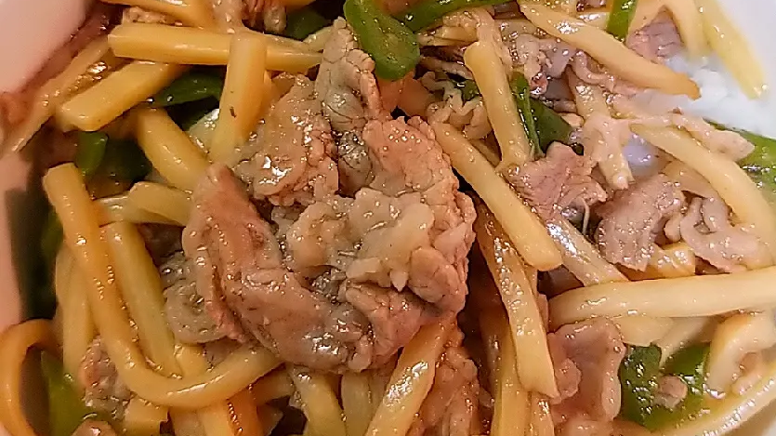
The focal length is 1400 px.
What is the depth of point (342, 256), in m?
0.224
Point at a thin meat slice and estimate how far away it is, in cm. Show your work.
Pixel: (262, 282)
Edge pixels: (193, 194), (335, 365)
Span in the image = sqrt((335 - 193)**2 + (365 - 194)**2) = 222 px
Actual span ~ 3.6 cm
Depth = focal length * actual span / span in the image = 1400 * 3.6 / 222 = 22.7 cm
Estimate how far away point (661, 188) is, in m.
0.252
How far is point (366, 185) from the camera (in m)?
0.230
